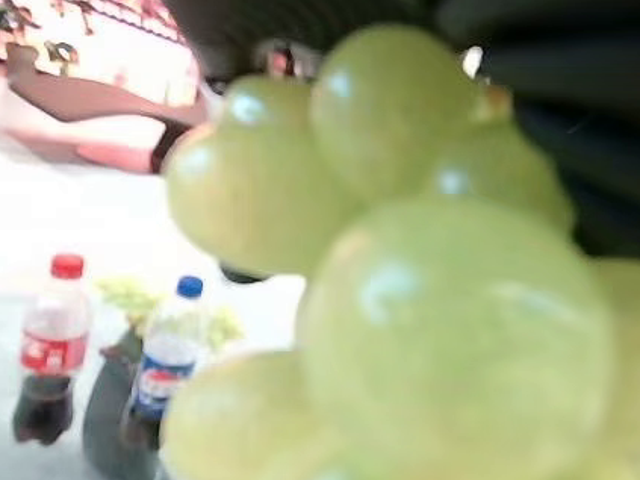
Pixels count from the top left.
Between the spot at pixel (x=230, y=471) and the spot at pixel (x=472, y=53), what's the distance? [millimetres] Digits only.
70

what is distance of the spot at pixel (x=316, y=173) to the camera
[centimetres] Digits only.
7.3

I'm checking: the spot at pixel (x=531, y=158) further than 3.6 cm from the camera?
yes

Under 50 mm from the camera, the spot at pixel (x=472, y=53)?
no

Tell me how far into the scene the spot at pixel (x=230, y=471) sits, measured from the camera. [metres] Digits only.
0.071

